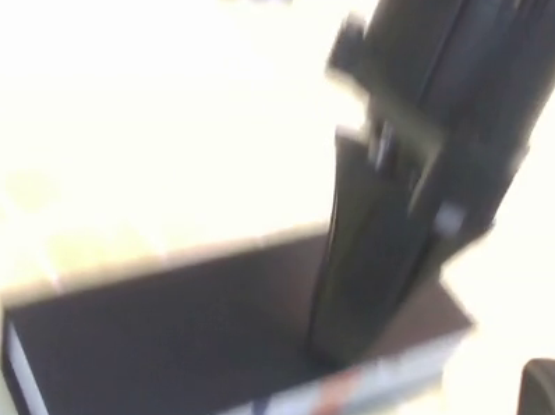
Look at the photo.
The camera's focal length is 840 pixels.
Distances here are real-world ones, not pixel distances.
What is the distance between pixel x=378, y=185 and pixel x=465, y=22, measured point to point? A rough figure will do. Say it as you would aloud.
Answer: six centimetres
Distance, pixel x=6, y=333 to pixel x=554, y=152? A rough figure will do. Say it as you would aloud.
Answer: thirty centimetres
Camera-to-pixel x=554, y=152 range? A rough figure will do. Say it as you would aloud.
Answer: forty-six centimetres
How far from the camera would you say pixel x=6, y=333 is? A rough figure will do. Say it as you would aloud.
Answer: twenty-nine centimetres
